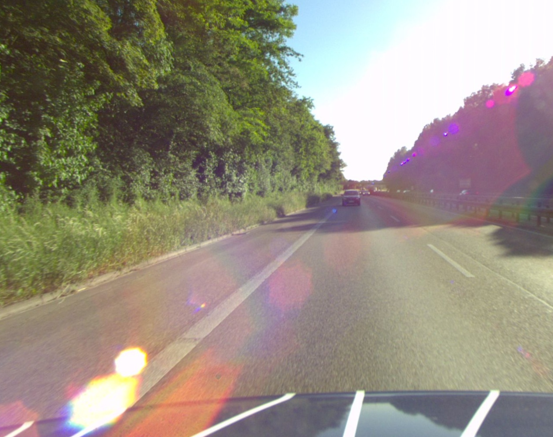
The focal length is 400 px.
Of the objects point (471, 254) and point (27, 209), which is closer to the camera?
point (471, 254)

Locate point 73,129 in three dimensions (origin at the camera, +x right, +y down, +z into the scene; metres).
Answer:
(-5.57, -2.58, 12.75)

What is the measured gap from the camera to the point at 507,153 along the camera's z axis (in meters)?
50.8

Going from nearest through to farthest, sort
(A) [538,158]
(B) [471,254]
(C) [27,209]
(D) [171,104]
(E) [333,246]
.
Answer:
(B) [471,254] → (E) [333,246] → (C) [27,209] → (D) [171,104] → (A) [538,158]

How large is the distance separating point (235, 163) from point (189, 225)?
14897 mm

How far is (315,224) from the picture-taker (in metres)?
19.1

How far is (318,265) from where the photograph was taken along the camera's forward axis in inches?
351

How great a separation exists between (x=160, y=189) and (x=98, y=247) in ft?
33.0

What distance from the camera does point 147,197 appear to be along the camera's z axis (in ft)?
58.7

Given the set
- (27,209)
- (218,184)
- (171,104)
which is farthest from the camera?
(218,184)

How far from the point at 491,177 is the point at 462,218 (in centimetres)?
5701

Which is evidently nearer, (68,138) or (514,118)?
(68,138)

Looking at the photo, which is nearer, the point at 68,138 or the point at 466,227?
the point at 68,138

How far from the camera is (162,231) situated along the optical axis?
11.9 metres

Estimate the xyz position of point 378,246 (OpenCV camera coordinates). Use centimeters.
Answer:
(292, 80, 1085)

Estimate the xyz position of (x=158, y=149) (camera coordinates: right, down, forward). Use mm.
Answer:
(-5793, -3623, 22301)

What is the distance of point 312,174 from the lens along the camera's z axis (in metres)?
68.4

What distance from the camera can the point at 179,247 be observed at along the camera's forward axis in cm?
1201

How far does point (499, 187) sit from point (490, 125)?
37.9 feet

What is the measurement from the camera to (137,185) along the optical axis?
16.6m

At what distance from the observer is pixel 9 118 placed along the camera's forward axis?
37.5 ft

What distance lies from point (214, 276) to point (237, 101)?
26.7 meters

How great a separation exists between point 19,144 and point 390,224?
13.0 metres
